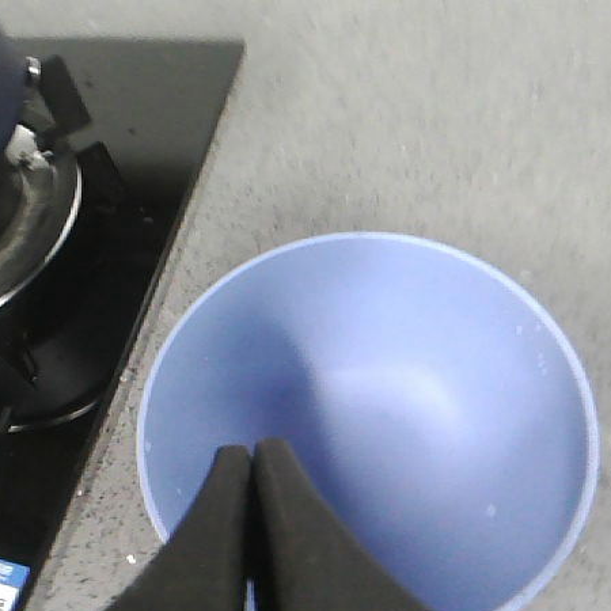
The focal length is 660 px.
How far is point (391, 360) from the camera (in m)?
0.29
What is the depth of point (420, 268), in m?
0.26
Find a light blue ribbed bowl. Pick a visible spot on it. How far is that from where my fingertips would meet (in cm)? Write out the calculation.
Where the fingertips would meet: at (260, 492), depth ≈ 11.7 cm
Light blue ribbed bowl: at (428, 393), depth ≈ 28.4 cm
Ahead = object depth − fingertip depth = 28.4 − 11.7 = 16.7 cm
Right of the fingertips ≈ 7.3 cm
Down from the fingertips ≈ 0.3 cm
Distance = √(ahead² + right² + down²) = √(16.7² + 7.3² + 0.3²) = 18.2 cm
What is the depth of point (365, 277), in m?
0.27
